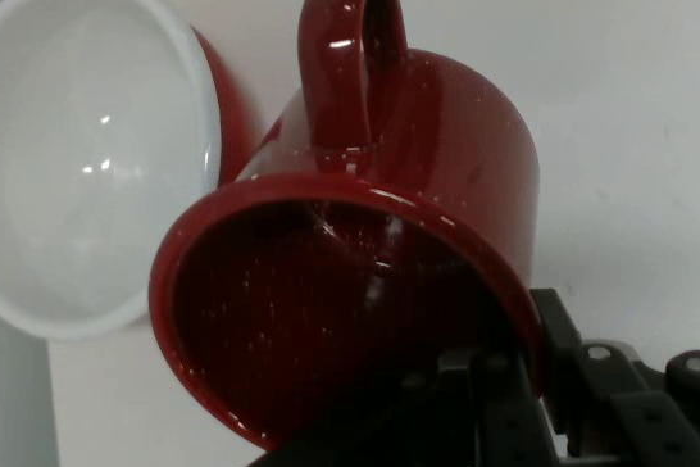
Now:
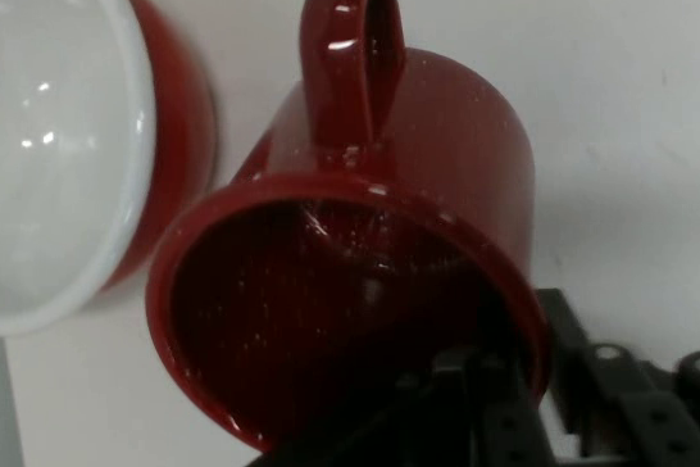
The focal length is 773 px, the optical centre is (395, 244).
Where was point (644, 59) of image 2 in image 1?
[651, 113]
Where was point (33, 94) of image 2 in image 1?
[96, 125]
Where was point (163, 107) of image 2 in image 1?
[224, 140]
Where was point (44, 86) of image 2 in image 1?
[106, 119]
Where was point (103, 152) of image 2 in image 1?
[155, 179]
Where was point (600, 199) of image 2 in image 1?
[610, 235]
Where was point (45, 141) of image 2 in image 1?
[102, 168]
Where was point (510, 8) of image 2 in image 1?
[534, 64]
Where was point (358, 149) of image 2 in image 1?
moved
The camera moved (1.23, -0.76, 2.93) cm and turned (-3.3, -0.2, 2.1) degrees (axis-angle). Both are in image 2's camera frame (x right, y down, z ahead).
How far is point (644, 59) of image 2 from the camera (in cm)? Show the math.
In image 1: (651, 113)
Lens distortion: small
Corrected for the turn = (651, 113) rotated by (3.3, 0.2, -2.1) degrees = (651, 57)
Shift in x = 651 − 644 = 7 px, too small to triangulate
Estimated depth ≈ 24.2 cm
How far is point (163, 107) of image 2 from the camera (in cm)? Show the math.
In image 1: (224, 140)
Lens distortion: small
Corrected for the turn = (224, 140) rotated by (3.3, 0.2, -2.1) degrees = (221, 101)
Shift in x = 221 − 163 = 58 px
Pixels from centre = 221 − 395 = -174 px
Depth = (focal length × move right − pixels from centre × move ahead) / shift = (773 × 1.23 − (-174) × 2.93) / 58 = (950.79 − (-509.82)) / 58 = 1460.61 / 58 = 25.2 cm
